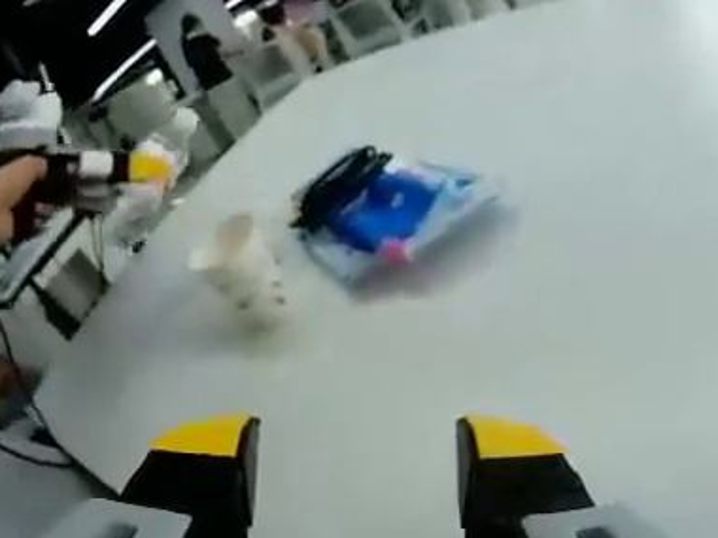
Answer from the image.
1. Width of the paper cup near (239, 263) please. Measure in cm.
5.1 centimetres
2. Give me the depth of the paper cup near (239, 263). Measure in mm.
288 millimetres
